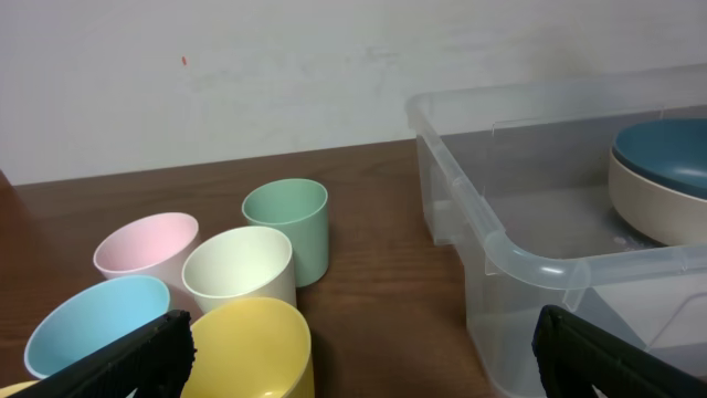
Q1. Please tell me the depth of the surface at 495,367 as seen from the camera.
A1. ~228 mm.

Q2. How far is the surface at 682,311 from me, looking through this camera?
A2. ~182 mm.

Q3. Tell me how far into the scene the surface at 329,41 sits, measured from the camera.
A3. ~515 mm.

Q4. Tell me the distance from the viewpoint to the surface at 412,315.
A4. ~301 mm.

